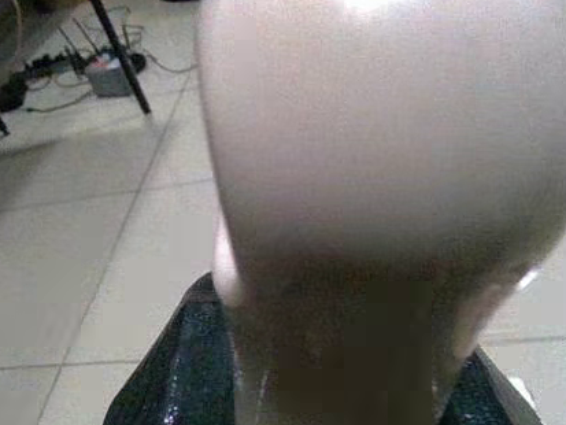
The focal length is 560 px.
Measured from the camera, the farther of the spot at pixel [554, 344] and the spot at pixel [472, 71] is the spot at pixel [554, 344].
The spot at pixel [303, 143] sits 51 mm from the camera.
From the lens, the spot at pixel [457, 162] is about 50 mm away.
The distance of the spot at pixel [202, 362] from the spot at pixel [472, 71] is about 41 mm.
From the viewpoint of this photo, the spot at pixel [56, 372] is 937 mm away.
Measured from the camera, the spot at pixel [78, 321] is 1011 mm away.
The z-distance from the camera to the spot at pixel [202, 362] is 61 mm.
